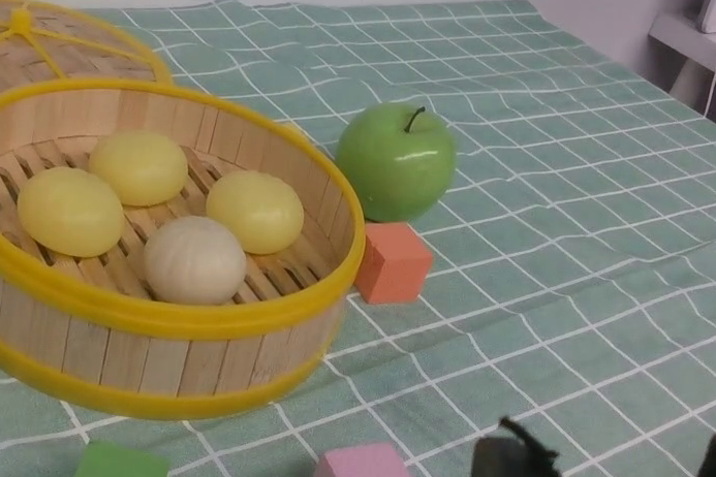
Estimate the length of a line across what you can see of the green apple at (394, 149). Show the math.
True size: about 8.0 cm
Opposite edges: (371, 106), (427, 210)
Size in pixels = sqrt((427 - 371)^2 + (210 - 106)^2) = 118 px
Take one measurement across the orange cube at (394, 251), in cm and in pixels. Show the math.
True size: about 4.7 cm
Opposite edges: (394, 223), (394, 301)
Size in pixels = 301 - 223 = 78 px
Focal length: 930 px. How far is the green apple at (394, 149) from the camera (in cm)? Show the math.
Distance from the camera = focal length * true size / size in pixels = 930 * 8.0 / 118 = 63.1 cm
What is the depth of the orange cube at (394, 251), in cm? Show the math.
Distance from the camera = focal length * true size / size in pixels = 930 * 4.7 / 78 = 56.0 cm
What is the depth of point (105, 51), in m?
0.719
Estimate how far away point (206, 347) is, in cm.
41.6
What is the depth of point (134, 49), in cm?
73.7
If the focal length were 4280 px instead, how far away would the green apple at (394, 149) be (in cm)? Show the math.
Distance from the camera = focal length * true size / size in pixels = 4280 * 8.0 / 118 = 290.2 cm
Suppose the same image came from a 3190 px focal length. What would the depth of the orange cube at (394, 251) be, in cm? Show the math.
Distance from the camera = focal length * true size / size in pixels = 3190 * 4.7 / 78 = 192.2 cm
